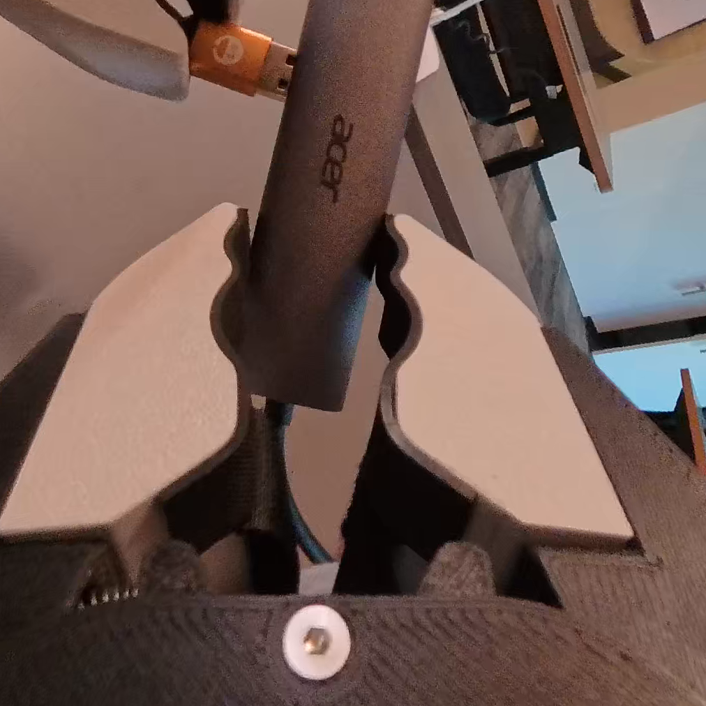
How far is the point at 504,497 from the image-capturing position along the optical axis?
0.07 metres

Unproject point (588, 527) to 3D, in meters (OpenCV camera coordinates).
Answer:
(0.026, 0.019, 0.070)

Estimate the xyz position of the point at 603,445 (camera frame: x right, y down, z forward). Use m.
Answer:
(0.032, 0.011, 0.078)

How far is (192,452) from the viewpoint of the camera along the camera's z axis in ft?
0.24

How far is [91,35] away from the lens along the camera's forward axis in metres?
0.09

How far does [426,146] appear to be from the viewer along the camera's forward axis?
445 mm

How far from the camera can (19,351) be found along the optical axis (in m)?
0.15

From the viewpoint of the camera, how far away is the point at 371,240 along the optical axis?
126 millimetres

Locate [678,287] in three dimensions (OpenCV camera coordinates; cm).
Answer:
(257.5, -57.6, 463.0)

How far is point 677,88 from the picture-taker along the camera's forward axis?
409.1 cm

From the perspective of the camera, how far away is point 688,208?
4249mm

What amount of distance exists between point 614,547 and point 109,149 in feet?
0.59

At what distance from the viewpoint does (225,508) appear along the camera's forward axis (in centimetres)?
7.6
